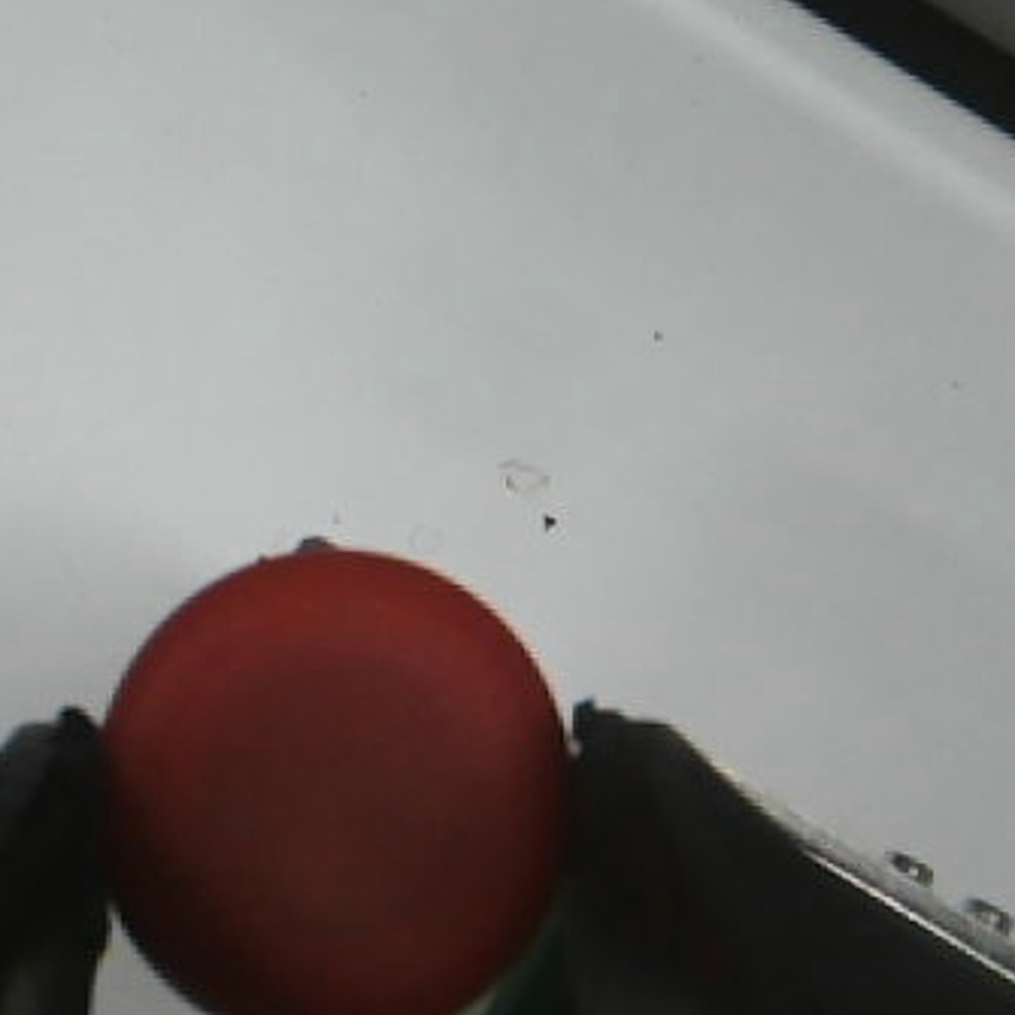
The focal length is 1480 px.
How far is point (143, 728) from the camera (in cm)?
12.0
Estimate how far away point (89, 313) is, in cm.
28.1
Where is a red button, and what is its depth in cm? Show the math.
Location: (337, 752)
Edges: (113, 798), (562, 798)
Size in the image = 562 - 113 = 449 px
Actual size: about 3.6 cm
Depth = focal length * actual size / size in the image = 1480 * 3.6 / 449 = 11.9 cm
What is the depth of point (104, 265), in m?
0.283
